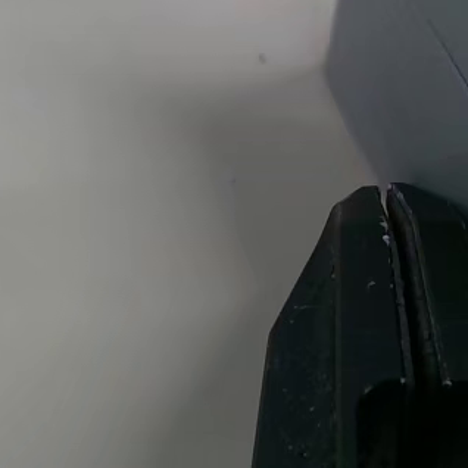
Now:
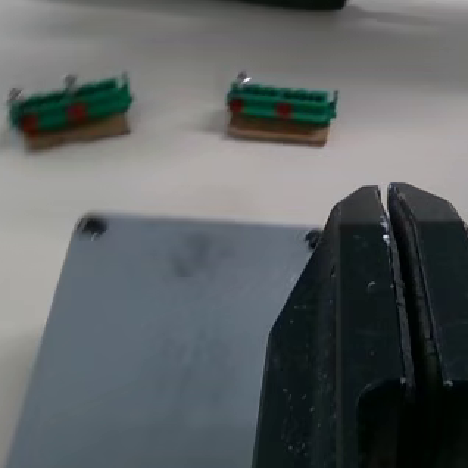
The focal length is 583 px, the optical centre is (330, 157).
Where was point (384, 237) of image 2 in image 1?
on the gripper
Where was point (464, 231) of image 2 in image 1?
on the gripper
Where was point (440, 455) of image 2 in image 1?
on the gripper
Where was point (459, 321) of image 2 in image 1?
on the gripper
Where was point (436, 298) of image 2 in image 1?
on the gripper
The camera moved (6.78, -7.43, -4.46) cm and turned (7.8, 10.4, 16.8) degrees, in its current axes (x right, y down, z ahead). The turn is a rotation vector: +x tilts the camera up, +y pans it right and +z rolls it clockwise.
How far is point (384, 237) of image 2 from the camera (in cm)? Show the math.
Same point in image 1: it moves with the camera, so can't triangulate
Estimated depth ≈ 7.5 cm
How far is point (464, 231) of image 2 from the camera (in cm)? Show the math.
Same point in image 1: it moves with the camera, so can't triangulate
Estimated depth ≈ 7.4 cm
